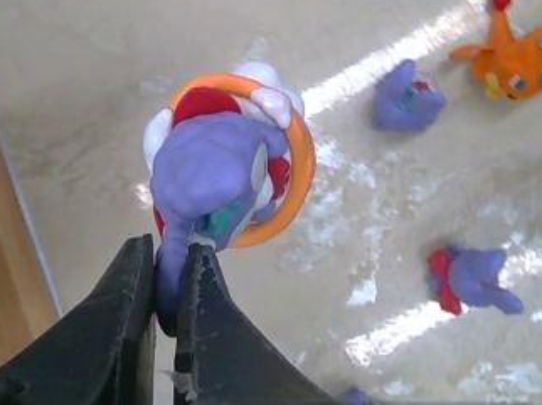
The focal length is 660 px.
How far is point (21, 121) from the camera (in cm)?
50.2
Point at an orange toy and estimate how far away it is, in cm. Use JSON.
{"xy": [517, 68], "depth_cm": 40.0}
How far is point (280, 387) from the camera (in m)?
0.07
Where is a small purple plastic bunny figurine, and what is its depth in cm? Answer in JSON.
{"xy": [408, 105], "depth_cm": 40.3}
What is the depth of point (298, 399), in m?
0.06
